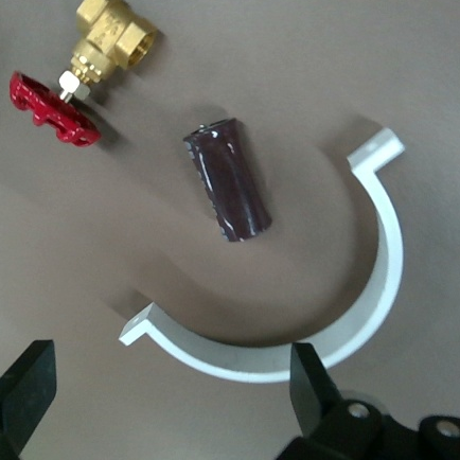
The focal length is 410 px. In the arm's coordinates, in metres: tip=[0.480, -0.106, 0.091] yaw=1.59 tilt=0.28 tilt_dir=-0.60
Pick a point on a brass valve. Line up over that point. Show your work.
Brass valve: pixel (116, 38)
Going straight down, the gripper lands at: (208, 258)
Error right in the image ≈ -0.040 m
Error up in the image ≈ 0.129 m
Image right, in the arm's axes = (cos(yaw), sin(yaw)) = (cos(1.59), sin(1.59)) = (-0.019, 1.000)
Image up, in the arm's axes = (-sin(yaw), cos(yaw)) = (-1.000, -0.019)
Move = error right × image right + error up × image up = -0.040 × (-0.019, 1.000) + 0.129 × (-1.000, -0.019) = (-0.128, -0.042) m
Target = tip + move = (0.480, -0.106) + (-0.128, -0.042) = (0.352, -0.148) m
Distance to move = √((-0.128)² + (-0.042)²) = 0.135 m
Lined up before moving (within 0.02 m)? 0.135 ≥ 0.02, so no
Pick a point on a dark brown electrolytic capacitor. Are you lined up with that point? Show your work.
Dark brown electrolytic capacitor: pixel (214, 147)
Going straight down, the gripper lands at: (208, 258)
Error right in the image ≈ 0.007 m
Error up in the image ≈ 0.074 m
Image right, in the arm's axes = (cos(yaw), sin(yaw)) = (cos(1.59), sin(1.59)) = (-0.019, 1.000)
Image up, in the arm's axes = (-sin(yaw), cos(yaw)) = (-1.000, -0.019)
Move = error right × image right + error up × image up = 0.007 × (-0.019, 1.000) + 0.074 × (-1.000, -0.019) = (-0.074, 0.006) m
Target = tip + move = (0.480, -0.106) + (-0.074, 0.006) = (0.406, -0.100) m
Distance to move = √((-0.074)² + 0.006²) = 0.074 m
Lined up (within 0.02 m)? 0.074 ≥ 0.02, so no
